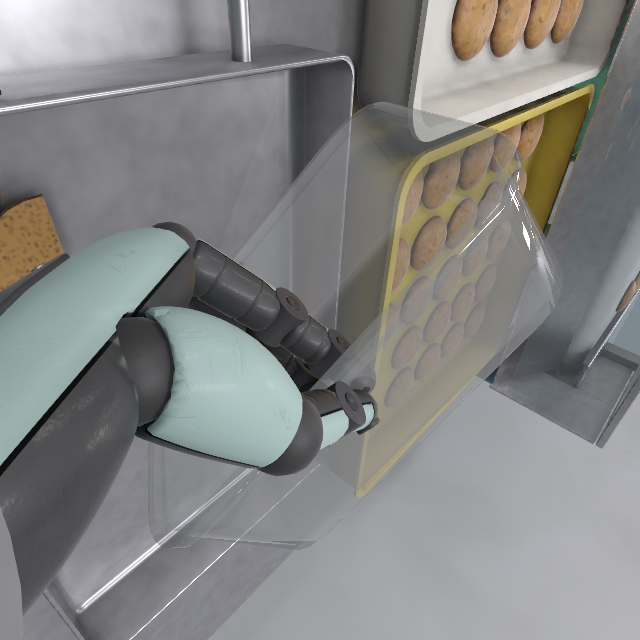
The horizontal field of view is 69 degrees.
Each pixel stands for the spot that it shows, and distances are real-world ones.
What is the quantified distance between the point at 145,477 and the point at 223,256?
277 millimetres

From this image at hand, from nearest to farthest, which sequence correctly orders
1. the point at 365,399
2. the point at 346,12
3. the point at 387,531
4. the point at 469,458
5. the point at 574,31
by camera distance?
the point at 365,399, the point at 346,12, the point at 574,31, the point at 387,531, the point at 469,458

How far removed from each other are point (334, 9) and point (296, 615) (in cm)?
115.7

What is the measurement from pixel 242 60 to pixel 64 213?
0.11m

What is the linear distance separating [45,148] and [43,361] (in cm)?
18.0

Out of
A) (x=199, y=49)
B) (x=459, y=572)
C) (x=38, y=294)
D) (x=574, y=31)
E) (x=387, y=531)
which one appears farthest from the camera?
(x=387, y=531)

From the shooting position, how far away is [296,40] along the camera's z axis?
27.8 centimetres

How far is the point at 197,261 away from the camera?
11.9cm

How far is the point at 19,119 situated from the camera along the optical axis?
0.620 feet

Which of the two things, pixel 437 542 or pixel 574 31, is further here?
pixel 437 542

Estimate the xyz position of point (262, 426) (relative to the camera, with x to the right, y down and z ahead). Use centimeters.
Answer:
(-1.1, 2.0, 8.8)

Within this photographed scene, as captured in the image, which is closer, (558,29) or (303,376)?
(303,376)

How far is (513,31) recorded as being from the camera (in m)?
0.44

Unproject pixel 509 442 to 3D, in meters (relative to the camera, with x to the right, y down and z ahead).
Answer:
(0.594, 0.384, 1.460)

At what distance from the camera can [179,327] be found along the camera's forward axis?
0.08 metres

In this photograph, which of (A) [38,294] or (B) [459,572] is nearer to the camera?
(A) [38,294]

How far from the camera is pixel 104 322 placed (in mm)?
72

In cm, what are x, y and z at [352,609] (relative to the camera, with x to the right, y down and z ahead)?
(7.5, 66.5, 107.1)

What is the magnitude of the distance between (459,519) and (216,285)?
1.32 meters

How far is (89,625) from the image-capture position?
34.5cm

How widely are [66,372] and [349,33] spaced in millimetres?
318

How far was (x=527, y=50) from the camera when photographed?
1.667 ft

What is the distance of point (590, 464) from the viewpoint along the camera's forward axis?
4.613 feet
